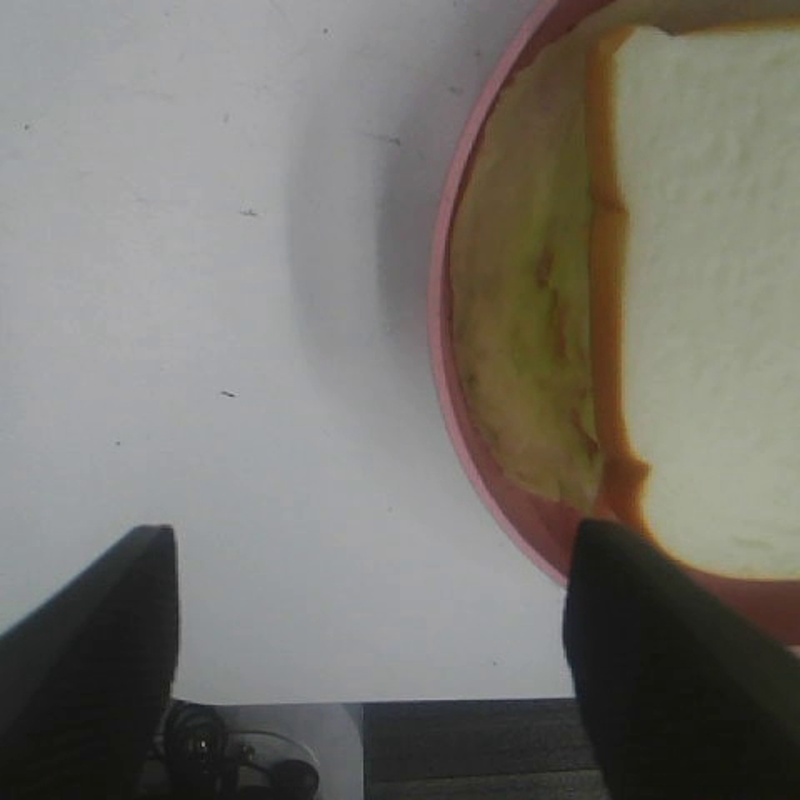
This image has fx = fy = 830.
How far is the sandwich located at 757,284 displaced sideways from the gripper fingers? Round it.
3 inches right to line up with the sandwich located at 757,284.
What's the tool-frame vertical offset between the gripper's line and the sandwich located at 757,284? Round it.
Around 1 inch up, I think.
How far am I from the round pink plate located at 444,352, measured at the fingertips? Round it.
4 inches, roughly.
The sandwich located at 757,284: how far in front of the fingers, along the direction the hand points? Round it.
Approx. 3 inches.
